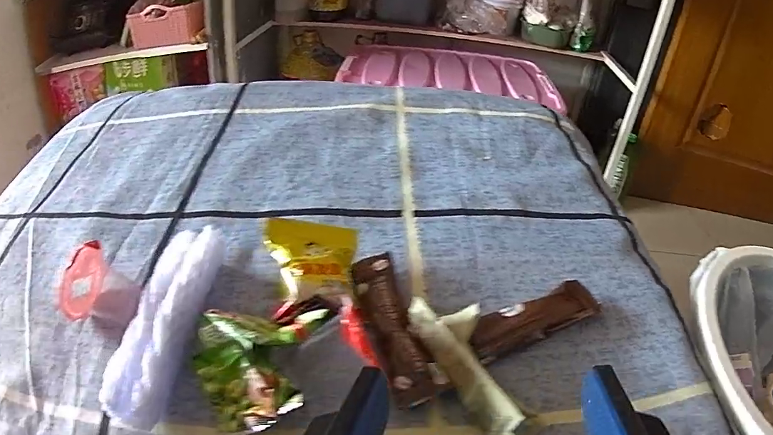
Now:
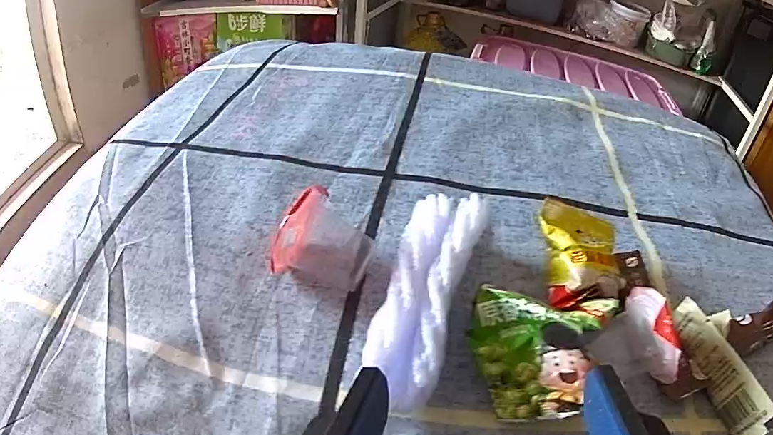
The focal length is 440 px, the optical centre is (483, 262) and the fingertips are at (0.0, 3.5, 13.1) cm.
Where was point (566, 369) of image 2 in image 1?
[262, 384]
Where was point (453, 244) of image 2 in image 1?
[181, 277]
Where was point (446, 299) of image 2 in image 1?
[168, 328]
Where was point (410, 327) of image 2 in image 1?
[136, 357]
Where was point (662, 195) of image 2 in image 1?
[452, 185]
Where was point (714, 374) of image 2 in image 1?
[457, 377]
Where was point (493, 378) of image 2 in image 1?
[213, 396]
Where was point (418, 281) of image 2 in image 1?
[150, 315]
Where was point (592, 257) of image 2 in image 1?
[310, 270]
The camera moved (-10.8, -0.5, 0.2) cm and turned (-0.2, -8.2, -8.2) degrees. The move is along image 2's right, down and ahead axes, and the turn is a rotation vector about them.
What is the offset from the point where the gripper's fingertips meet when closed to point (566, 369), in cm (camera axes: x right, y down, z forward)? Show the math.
In image 1: (262, 384)
Lens distortion: too large to triangulate
Estimated depth ≈ 17.0 cm
Right of the camera ≈ 3.3 cm
Down from the camera ≈ 4.3 cm
Offset = (right, down, depth) - fingertips = (3.3, 4.3, 17.0) - (0.0, 3.5, 13.1) = (3.3, 0.8, 3.9) cm
Between the fingers? no
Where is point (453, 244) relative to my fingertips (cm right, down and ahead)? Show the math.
In image 1: (181, 277)
Lens distortion: too large to triangulate
Estimated depth ≈ 19.7 cm
Right of the camera = (x - centre x) * depth / focal length = (453 - 483) * 19.7 / 440 = -1.3 cm
Down from the camera = (y - centre y) * depth / focal length = (244 - 262) * 19.7 / 440 = -0.8 cm
Offset = (right, down, depth) - fingertips = (-1.3, -0.8, 19.7) - (0.0, 3.5, 13.1) = (-1.3, -4.3, 6.6) cm
Between the fingers? no
